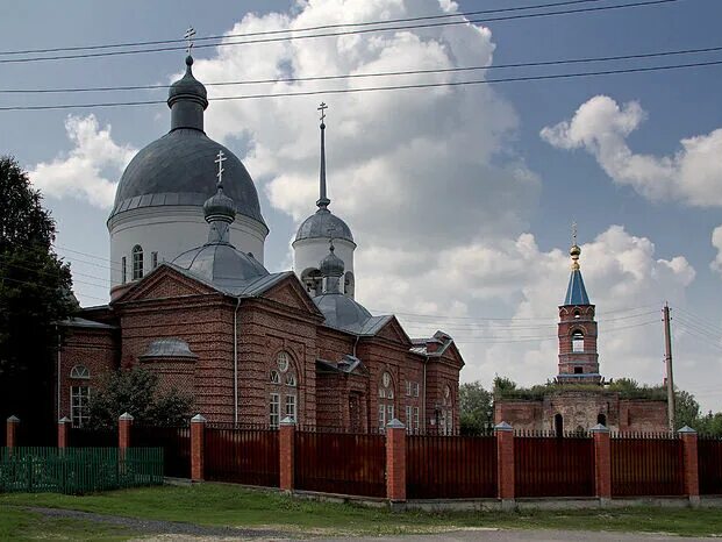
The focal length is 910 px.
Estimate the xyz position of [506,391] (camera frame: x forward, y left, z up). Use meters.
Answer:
(60.91, -9.71, -8.04)

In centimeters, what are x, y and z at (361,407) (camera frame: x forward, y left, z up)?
(3769, 0, -565)

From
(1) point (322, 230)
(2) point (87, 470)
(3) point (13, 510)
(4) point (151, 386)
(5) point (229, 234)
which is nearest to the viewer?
(3) point (13, 510)

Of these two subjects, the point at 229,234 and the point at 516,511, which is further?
the point at 229,234

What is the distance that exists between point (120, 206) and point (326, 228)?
44.6 ft

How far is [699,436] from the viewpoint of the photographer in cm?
2380

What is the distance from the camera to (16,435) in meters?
28.1

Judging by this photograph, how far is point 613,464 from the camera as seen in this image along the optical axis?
881 inches

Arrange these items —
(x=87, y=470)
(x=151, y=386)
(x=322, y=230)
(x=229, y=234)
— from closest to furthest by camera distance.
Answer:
(x=87, y=470) → (x=151, y=386) → (x=229, y=234) → (x=322, y=230)

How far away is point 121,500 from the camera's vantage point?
20.7m

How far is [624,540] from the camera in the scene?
52.4 feet

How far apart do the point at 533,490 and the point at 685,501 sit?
445 cm

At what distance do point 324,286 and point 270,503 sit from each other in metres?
21.6

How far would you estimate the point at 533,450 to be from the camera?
856 inches

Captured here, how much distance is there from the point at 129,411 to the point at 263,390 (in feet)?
14.9

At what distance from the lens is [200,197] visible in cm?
3600

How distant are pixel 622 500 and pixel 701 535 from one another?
5148 millimetres

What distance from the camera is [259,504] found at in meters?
21.0

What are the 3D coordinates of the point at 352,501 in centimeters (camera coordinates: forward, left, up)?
(2091, 19, -529)

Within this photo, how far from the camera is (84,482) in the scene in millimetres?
22167

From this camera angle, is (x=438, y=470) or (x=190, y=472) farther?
(x=190, y=472)

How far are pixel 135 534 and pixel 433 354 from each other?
3304 centimetres

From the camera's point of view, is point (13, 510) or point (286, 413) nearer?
point (13, 510)
